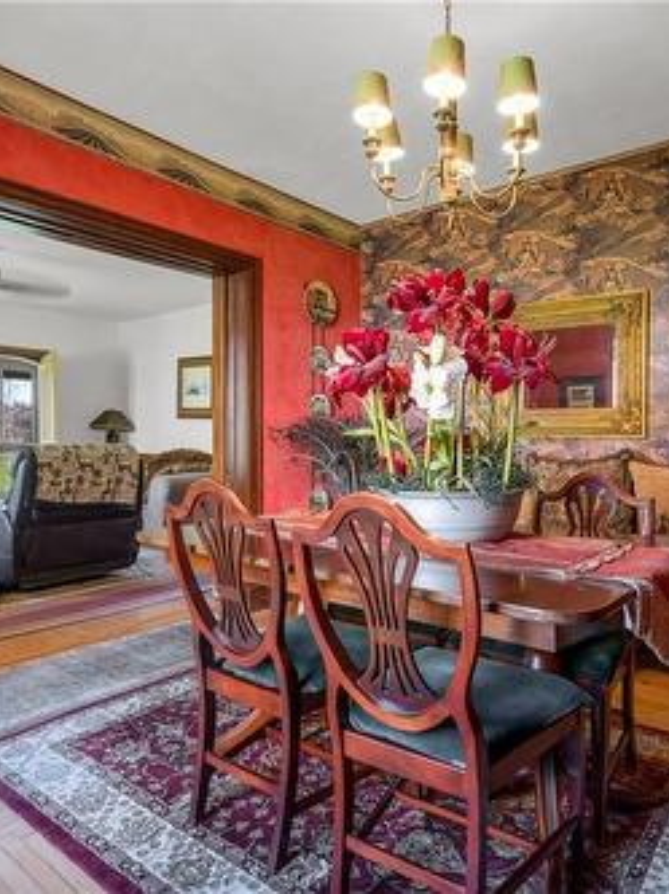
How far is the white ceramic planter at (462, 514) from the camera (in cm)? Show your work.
Edges: (387, 496), (521, 499)
True size ≈ 36.7 cm
Size in pixels = sqrt((521 - 387)^2 + (499 - 496)^2) = 134 px
Focal length ≈ 640 px
Distance = focal length * true size / size in pixels = 640 * 36.7 / 134 = 175.3 cm
